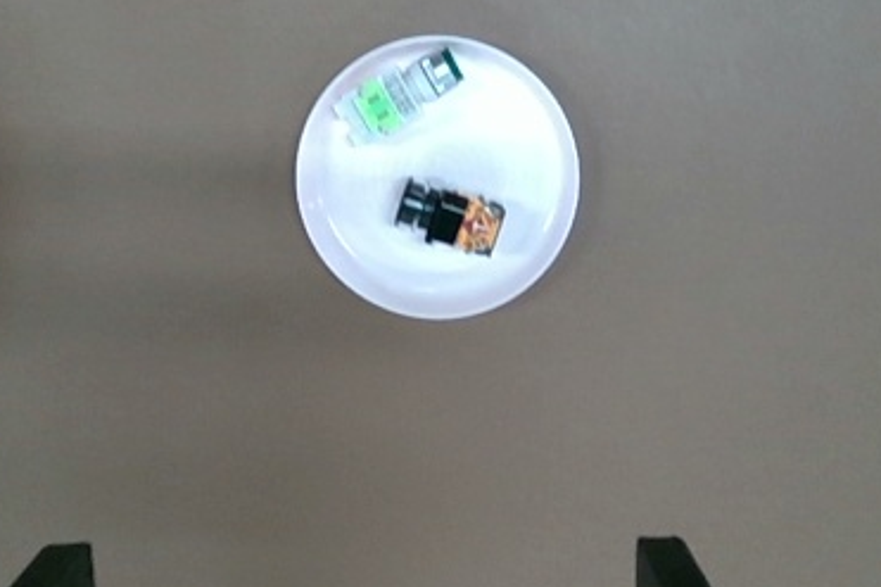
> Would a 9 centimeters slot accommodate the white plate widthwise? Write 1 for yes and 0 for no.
0
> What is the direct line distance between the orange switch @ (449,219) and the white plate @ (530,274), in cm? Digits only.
6.6
